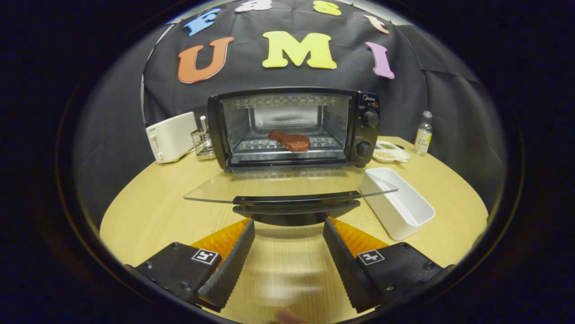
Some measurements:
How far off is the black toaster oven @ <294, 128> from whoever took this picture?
~0.454 metres
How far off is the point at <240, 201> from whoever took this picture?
~0.131 metres
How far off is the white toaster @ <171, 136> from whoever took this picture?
~0.352 metres
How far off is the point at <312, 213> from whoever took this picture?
~0.132 metres
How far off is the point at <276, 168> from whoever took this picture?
~0.293 metres
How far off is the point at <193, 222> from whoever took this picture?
~0.185 metres
